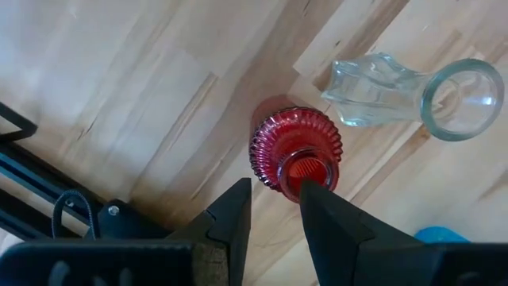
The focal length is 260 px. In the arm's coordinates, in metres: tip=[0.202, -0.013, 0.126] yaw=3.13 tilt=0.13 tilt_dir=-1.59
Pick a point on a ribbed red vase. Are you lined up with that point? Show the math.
Ribbed red vase: at (296, 151)
Going straight down, the gripper lands at: (276, 177)
Offset right in the picture ≈ 0.010 m
Offset up in the picture ≈ 0.012 m
Picture right, in the arm's axes = (cos(yaw), sin(yaw)) = (cos(3.13), sin(3.13)) = (-1.000, 0.012)
Picture up, in the arm's axes = (-sin(yaw), cos(yaw)) = (-0.012, -1.000)
Move = offset right · picture right + offset up · picture up = 0.010 · (-1.000, 0.012) + 0.012 · (-0.012, -1.000) = (-0.010, -0.012) m
Target = tip + move = (0.202, -0.013) + (-0.010, -0.012) = (0.192, -0.025) m
Length of the move = √((-0.010)² + (-0.012)²) = 0.016 m
Lined up (within 0.02 m)? 0.016 < 0.02, so yes
